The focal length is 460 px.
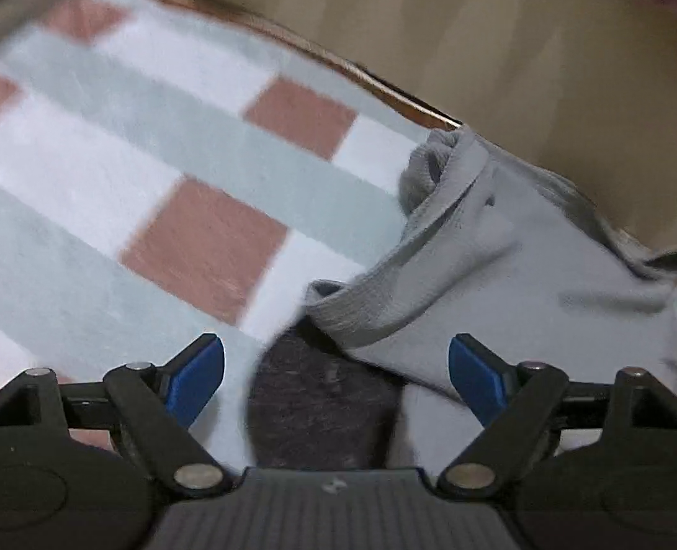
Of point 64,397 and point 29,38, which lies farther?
point 29,38

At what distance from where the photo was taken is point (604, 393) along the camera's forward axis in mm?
88

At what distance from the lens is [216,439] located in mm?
187

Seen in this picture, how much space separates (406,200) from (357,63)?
0.498 feet

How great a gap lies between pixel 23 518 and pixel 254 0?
16.34 inches

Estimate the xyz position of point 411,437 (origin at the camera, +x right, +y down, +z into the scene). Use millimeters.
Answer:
(36, 80, 215)

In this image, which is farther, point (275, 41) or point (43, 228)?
point (275, 41)

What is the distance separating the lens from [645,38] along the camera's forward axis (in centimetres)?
25.8

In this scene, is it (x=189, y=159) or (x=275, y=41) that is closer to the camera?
(x=189, y=159)

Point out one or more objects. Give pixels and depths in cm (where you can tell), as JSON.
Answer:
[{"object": "tan padded wall", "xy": [450, 6], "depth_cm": 30.5}, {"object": "ribbed hem", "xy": [375, 300]}]

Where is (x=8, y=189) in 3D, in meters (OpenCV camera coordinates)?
(-0.184, -0.044, 0.205)

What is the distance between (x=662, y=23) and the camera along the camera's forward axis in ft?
0.79

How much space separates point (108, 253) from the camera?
21.2 centimetres

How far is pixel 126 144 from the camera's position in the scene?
24.9 cm

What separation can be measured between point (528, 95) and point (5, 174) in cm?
38.2

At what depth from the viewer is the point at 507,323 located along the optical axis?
0.25m

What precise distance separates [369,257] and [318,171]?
0.224ft

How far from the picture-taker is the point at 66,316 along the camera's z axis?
18.8cm
